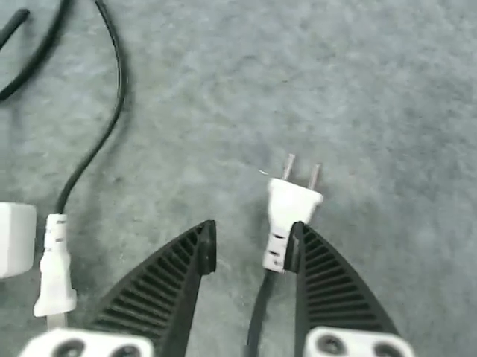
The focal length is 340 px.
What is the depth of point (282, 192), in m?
0.161
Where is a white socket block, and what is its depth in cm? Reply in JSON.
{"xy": [13, 239], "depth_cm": 13.9}
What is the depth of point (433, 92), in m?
0.193
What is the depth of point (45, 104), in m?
0.172
